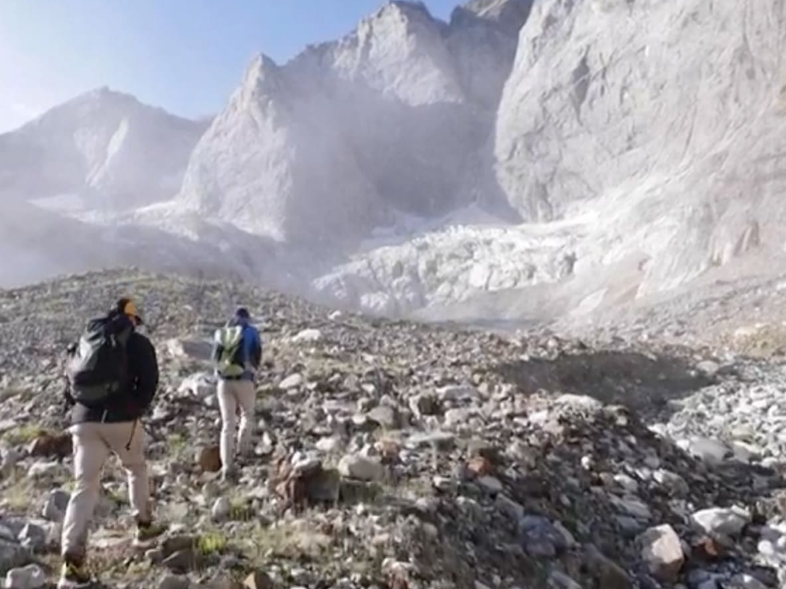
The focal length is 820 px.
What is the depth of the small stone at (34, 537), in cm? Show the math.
Edges: (36, 523), (36, 551)
Real size: about 23.7 cm
Apparent size = 551 - 523 = 28 px
Depth = focal length * real size / apparent size = 820 * 23.7 / 28 = 694.1 cm
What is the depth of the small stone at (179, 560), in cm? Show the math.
Edges: (162, 560), (195, 560)
Real size: about 24.5 cm
Apparent size = 195 - 162 = 33 px
Depth = focal length * real size / apparent size = 820 * 24.5 / 33 = 608.8 cm
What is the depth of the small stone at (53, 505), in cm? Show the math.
Edges: (60, 488), (50, 520)
Real size: about 31.0 cm
Apparent size = sqrt((60 - 50)^2 + (520 - 488)^2) = 34 px
Depth = focal length * real size / apparent size = 820 * 31.0 / 34 = 747.6 cm
